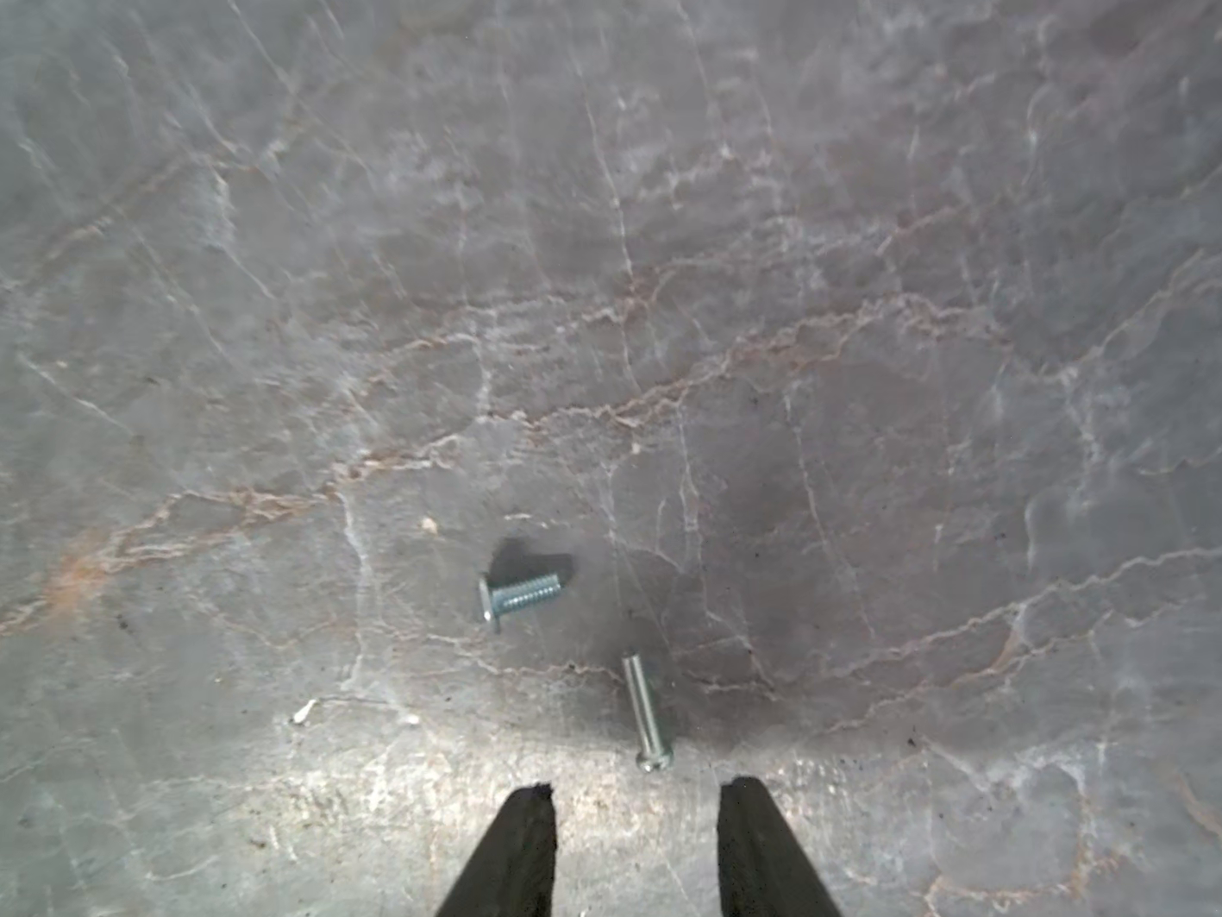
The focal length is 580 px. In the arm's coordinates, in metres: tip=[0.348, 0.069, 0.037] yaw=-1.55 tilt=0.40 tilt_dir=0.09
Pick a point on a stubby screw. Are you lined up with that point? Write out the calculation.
Stubby screw: at (530, 591)
Spot straight below the gripper: (643, 748)
Gap right in the image ≈ -0.022 m
Gap up in the image ≈ 0.032 m
Image right, in the arm's axes = (cos(yaw), sin(yaw)) = (cos(-1.55), sin(-1.55)) = (0.021, -1.000)
Image up, in the arm's axes = (-sin(yaw), cos(yaw)) = (1.000, 0.021)
Move = gap right · image right + gap up · image up = -0.022 · (0.021, -1.000) + 0.032 · (1.000, 0.021) = (0.032, 0.023) m
Target = tip + move = (0.348, 0.069) + (0.032, 0.023) = (0.380, 0.092) m
Distance to move = √(0.032² + 0.023²) = 0.039 m
Lined up (within 0.02 m)? 0.039 ≥ 0.02, so no
